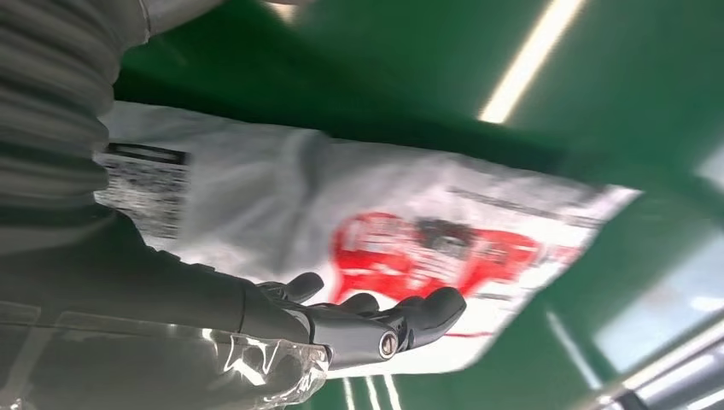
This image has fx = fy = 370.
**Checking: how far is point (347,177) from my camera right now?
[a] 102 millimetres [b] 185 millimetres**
b

